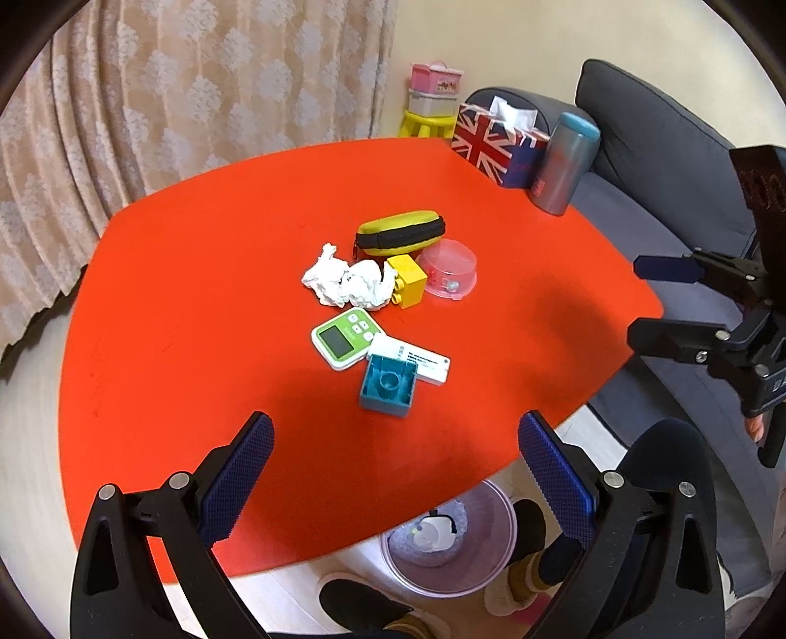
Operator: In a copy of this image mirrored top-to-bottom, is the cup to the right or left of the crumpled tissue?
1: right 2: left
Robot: 1: right
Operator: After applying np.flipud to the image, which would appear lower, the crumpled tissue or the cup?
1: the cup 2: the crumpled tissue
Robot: 1: the cup
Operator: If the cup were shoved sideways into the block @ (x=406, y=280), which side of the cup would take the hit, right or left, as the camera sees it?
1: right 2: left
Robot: 2: left
